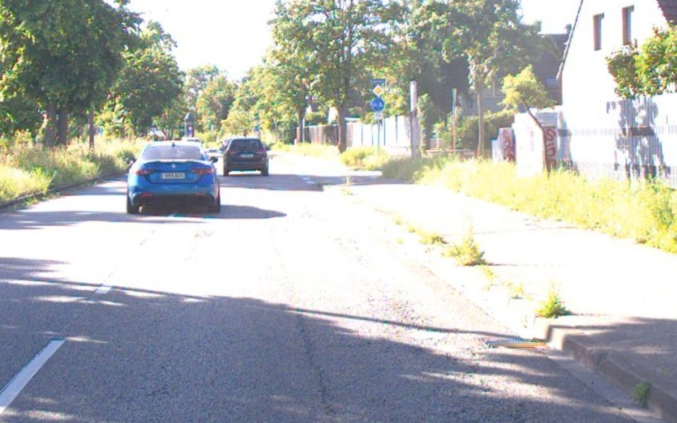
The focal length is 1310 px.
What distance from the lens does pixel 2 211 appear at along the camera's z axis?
27632 millimetres

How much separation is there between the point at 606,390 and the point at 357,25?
199 ft

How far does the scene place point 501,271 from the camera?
44.8ft

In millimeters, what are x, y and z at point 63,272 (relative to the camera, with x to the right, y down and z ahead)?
(-3130, 661, 14842)

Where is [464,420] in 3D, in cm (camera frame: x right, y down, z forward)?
(69, 109, 732)

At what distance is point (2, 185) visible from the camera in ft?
97.6

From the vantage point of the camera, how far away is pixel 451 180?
102 feet

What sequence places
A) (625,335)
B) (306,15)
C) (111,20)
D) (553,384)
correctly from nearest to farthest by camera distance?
(553,384)
(625,335)
(111,20)
(306,15)

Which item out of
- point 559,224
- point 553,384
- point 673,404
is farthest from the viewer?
point 559,224

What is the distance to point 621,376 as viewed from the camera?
852cm

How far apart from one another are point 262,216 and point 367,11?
48689 mm

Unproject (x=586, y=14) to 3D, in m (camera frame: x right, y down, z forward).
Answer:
(8.07, -6.12, 42.84)

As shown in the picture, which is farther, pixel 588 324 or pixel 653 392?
pixel 588 324

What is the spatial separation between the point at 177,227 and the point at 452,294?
32.0ft

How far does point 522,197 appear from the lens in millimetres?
23332

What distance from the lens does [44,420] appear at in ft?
23.5

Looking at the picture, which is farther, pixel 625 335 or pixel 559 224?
pixel 559 224

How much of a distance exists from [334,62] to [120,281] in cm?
5747

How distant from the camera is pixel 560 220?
65.4 ft

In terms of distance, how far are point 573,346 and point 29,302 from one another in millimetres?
5184

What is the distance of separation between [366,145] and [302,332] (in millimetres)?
50275

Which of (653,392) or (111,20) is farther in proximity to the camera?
(111,20)

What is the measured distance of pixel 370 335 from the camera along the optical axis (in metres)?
10.4
